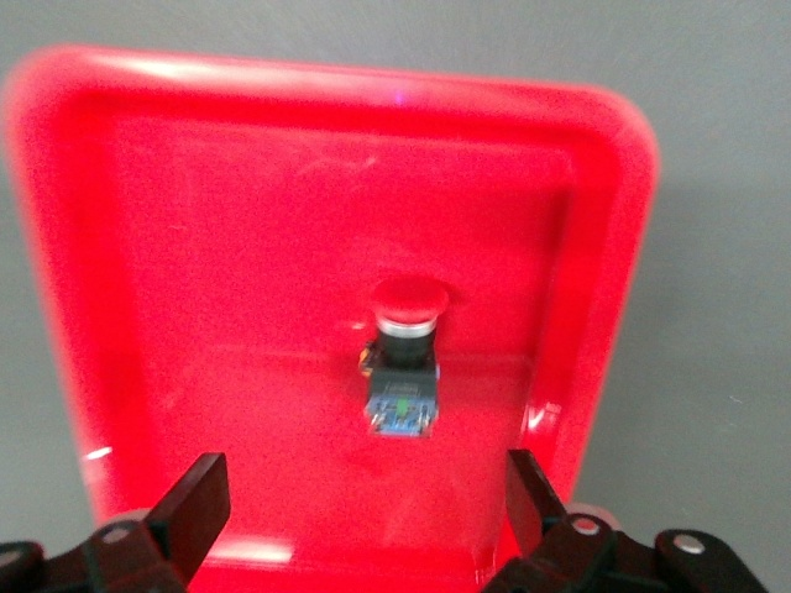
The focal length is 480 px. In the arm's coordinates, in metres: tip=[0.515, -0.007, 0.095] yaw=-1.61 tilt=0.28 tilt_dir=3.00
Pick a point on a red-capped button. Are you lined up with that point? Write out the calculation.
Red-capped button: at (404, 299)
Going straight down, the gripper lands at: (382, 376)
Offset right in the picture ≈ 0.011 m
Offset up in the picture ≈ 0.031 m
Picture right, in the arm's axes = (cos(yaw), sin(yaw)) = (cos(-1.61), sin(-1.61)) = (-0.039, -0.999)
Picture up, in the arm's axes = (-sin(yaw), cos(yaw)) = (0.999, -0.039)
Move = offset right × picture right + offset up × picture up = 0.011 × (-0.039, -0.999) + 0.031 × (0.999, -0.039) = (0.031, -0.012) m
New position = tip + move = (0.515, -0.007) + (0.031, -0.012) = (0.546, -0.019) m
Length of the move = √(0.031² + (-0.012)²) = 0.033 m
Lined up (within 0.02 m)? 0.033 ≥ 0.02, so no
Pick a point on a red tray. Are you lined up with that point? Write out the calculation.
Red tray: at (220, 206)
Going straight down, the gripper lands at: (382, 376)
Offset right in the picture ≈ -0.077 m
Offset up in the picture ≈ 0.079 m
Picture right, in the arm's axes = (cos(yaw), sin(yaw)) = (cos(-1.61), sin(-1.61)) = (-0.039, -0.999)
Picture up, in the arm's axes = (-sin(yaw), cos(yaw)) = (0.999, -0.039)
Move = offset right × picture right + offset up × picture up = -0.077 × (-0.039, -0.999) + 0.079 × (0.999, -0.039) = (0.082, 0.074) m
New position = tip + move = (0.515, -0.007) + (0.082, 0.074) = (0.597, 0.067) m
Length of the move = √(0.082² + 0.074²) = 0.110 m
Lined up (within 0.02 m)? 0.110 ≥ 0.02, so no
